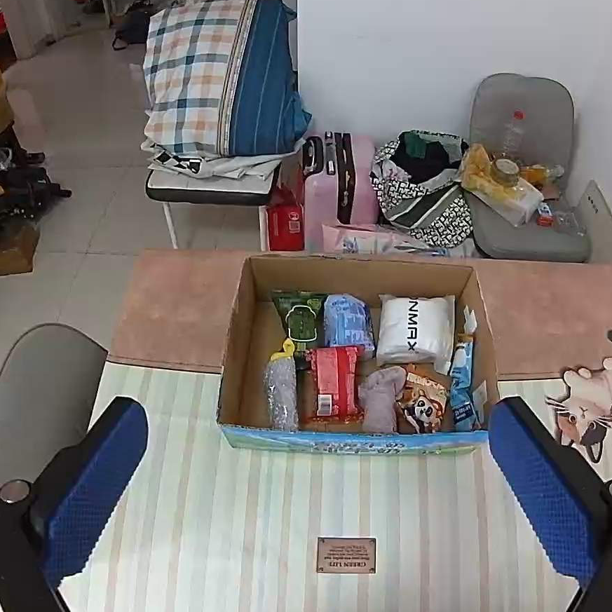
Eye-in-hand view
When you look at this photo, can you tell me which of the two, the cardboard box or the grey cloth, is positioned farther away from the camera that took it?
grey cloth

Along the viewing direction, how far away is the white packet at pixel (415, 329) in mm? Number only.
584

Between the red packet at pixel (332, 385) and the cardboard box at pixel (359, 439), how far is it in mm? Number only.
109

